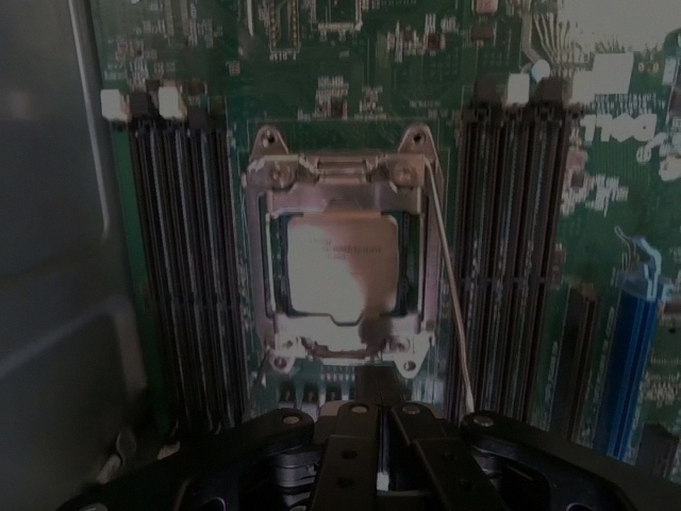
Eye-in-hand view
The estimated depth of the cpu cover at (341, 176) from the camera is 154 mm.
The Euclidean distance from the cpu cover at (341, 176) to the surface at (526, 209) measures 70 mm.
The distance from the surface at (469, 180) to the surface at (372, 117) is 42 mm.
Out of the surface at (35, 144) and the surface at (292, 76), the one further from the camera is the surface at (292, 76).
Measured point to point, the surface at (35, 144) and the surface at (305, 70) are 91 mm apart.
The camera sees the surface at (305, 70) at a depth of 150 mm.
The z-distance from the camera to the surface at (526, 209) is 155 mm.
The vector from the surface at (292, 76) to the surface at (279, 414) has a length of 115 mm.
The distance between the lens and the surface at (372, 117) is 153 mm.
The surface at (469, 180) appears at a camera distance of 154 mm.
